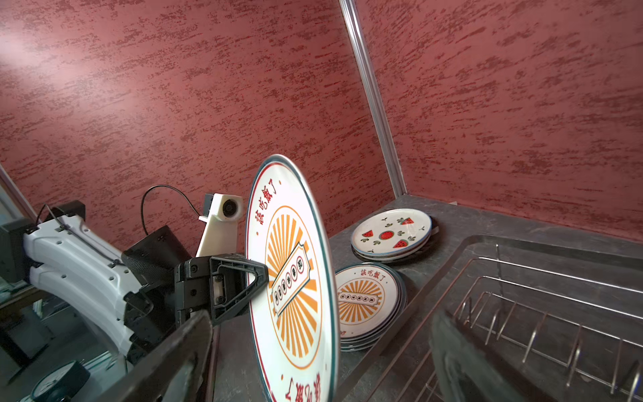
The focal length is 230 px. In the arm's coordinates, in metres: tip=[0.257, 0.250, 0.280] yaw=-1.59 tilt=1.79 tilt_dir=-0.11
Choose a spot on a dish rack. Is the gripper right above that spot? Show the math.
Dish rack: pixel (550, 303)
Spot straight below the gripper: (330, 360)
Offset right in the picture: about 0.269 m
Offset up in the picture: about 0.199 m
Picture right, in the arm's axes = (cos(yaw), sin(yaw)) = (cos(-1.59), sin(-1.59)) = (-0.019, -1.000)
Picture up, in the arm's axes = (-sin(yaw), cos(yaw)) = (1.000, -0.019)
Move = offset right * picture right + offset up * picture up = 0.269 * (-0.019, -1.000) + 0.199 * (1.000, -0.019) = (0.194, -0.273) m
New position = tip + move = (0.257, 0.250) + (0.194, -0.273) = (0.451, -0.023) m
Length of the move = sqrt(0.194^2 + (-0.273)^2) = 0.335 m
Lined up (within 0.02 m)? 0.335 >= 0.02, so no
